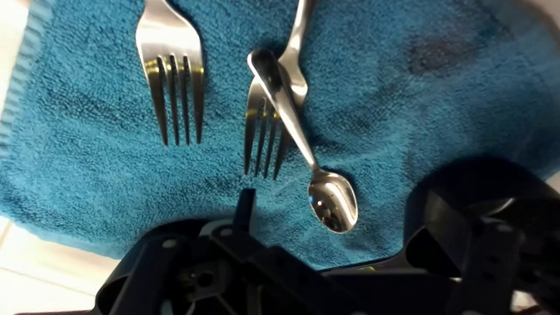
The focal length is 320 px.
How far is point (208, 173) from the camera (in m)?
0.20
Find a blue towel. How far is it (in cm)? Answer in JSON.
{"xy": [430, 71], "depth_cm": 16.1}
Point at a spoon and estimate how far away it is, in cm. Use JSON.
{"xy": [331, 194], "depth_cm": 20.5}
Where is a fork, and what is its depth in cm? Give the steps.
Position in the image: (168, 40)
Edges: (145, 76), (203, 66)
Span in the image = sqrt((203 - 145)^2 + (76 - 66)^2) = 59 px
Actual span: about 2.8 cm
Distance = focal length * actual span / span in the image = 320 * 2.8 / 59 = 15.2 cm
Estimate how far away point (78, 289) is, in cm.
27.2
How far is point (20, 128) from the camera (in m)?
0.17
